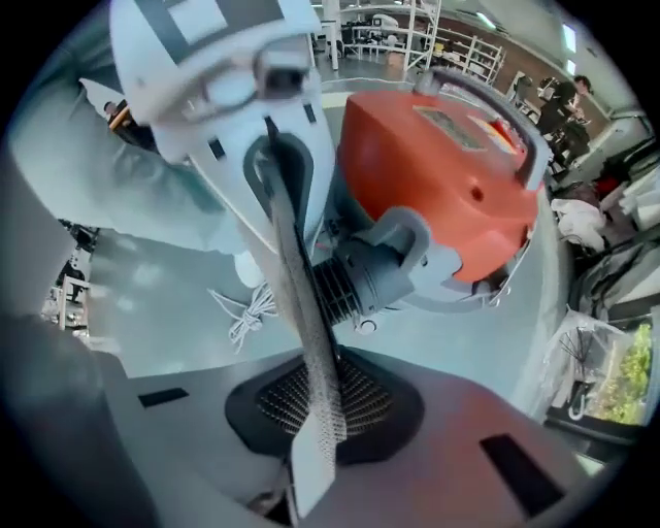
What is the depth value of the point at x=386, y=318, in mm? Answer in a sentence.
The distance from the camera to the point at x=386, y=318 is 460 millimeters.
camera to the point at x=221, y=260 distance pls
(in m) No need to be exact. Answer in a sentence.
The distance from the camera to the point at x=221, y=260 is 0.56 meters.
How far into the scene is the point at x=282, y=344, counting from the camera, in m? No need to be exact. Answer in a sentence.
The point at x=282, y=344 has a depth from the camera of 0.48 meters.
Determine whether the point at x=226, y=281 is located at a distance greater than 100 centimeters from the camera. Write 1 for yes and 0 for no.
0
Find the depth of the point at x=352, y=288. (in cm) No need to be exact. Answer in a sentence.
Measured from the camera, the point at x=352, y=288 is 13 centimeters away.
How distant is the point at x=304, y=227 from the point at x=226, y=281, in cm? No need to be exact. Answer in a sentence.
The distance of the point at x=226, y=281 from the point at x=304, y=227 is about 56 centimeters.
